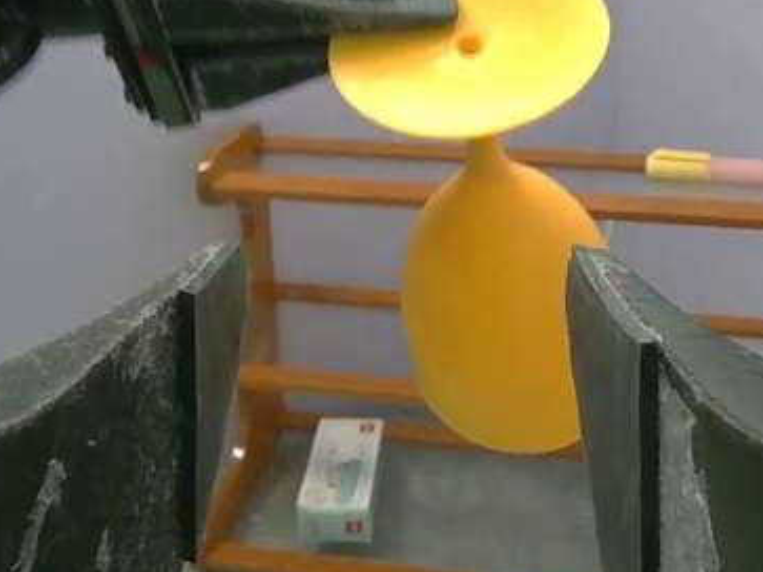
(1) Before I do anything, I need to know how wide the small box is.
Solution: 0.058m
